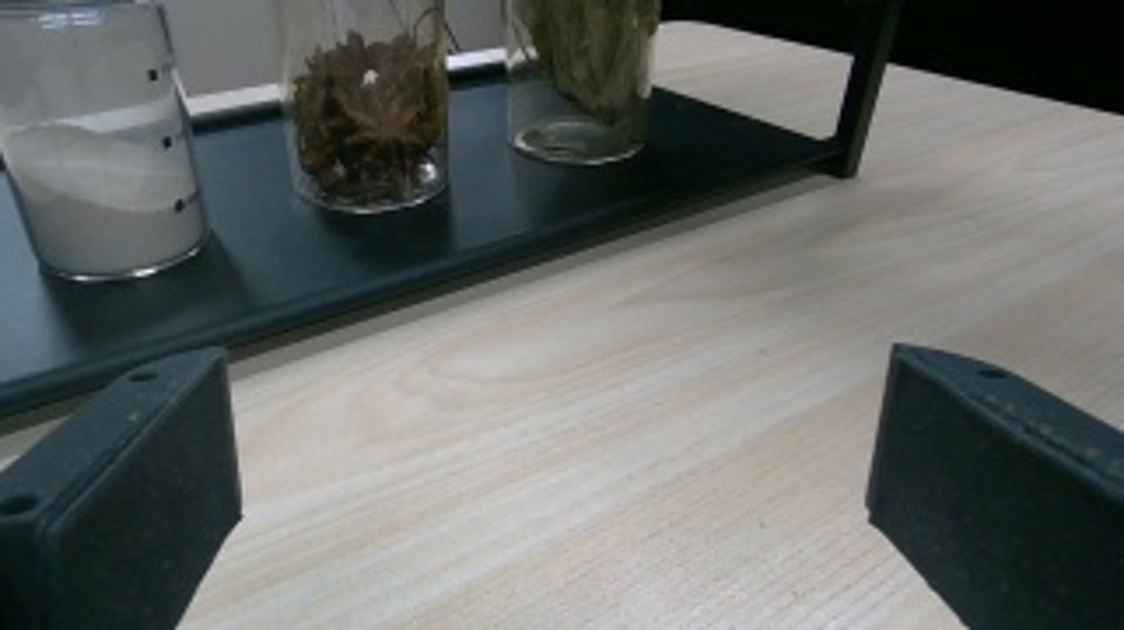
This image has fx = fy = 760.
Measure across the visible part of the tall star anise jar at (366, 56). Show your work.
Actual span ≈ 5.7 cm
Edge pixels: (285, 61), (443, 53)
Apparent span = sqrt((443 - 285)^2 + (61 - 53)^2) = 158 px
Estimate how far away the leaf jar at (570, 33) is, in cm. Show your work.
Actual span ≈ 6.2 cm
Edge pixels: (505, 31), (652, 36)
Apparent span = sqrt((652 - 505)^2 + (36 - 31)^2) = 147 px
Depth = focal length * actual span / apparent span = 760 * 6.2 / 147 = 32.1 cm
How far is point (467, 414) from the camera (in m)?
0.20
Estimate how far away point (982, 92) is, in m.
0.46
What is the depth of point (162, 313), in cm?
23.5
